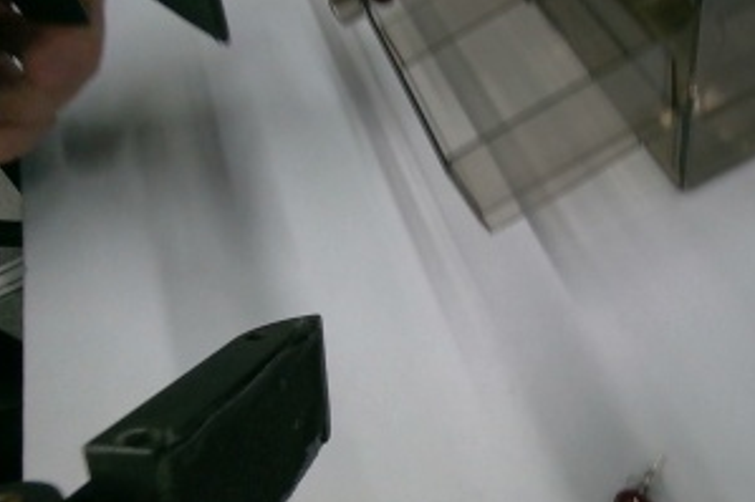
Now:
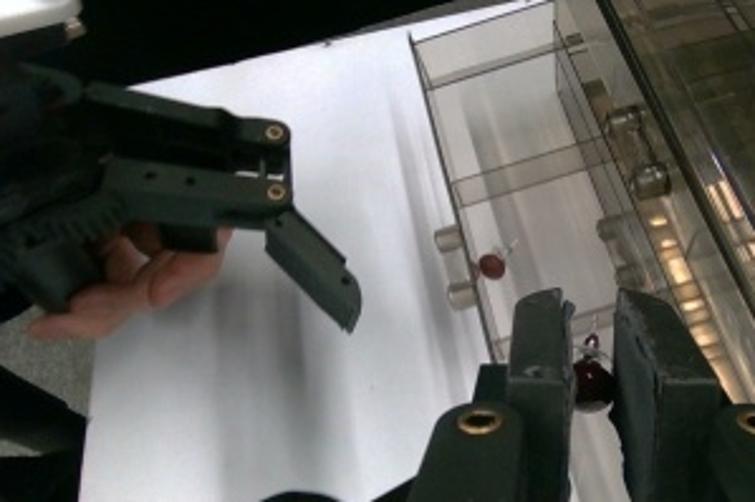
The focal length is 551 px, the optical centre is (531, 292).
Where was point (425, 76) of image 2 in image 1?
out of view
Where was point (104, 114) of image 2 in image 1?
moved
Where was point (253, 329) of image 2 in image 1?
[175, 156]
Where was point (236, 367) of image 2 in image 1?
[163, 191]
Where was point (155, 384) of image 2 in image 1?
[87, 227]
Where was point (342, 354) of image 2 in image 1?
[264, 151]
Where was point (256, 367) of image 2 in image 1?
[182, 186]
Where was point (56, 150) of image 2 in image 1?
out of view
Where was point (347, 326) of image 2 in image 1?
[216, 32]
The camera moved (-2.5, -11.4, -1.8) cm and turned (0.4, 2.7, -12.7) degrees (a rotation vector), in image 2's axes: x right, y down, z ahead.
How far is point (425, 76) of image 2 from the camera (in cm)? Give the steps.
In image 1: out of view, so can't triangulate
Depth by eye ≈ 25.4 cm
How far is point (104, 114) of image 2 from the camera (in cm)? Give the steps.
In image 1: it moved, so can't triangulate
Depth by eye ≈ 16.6 cm
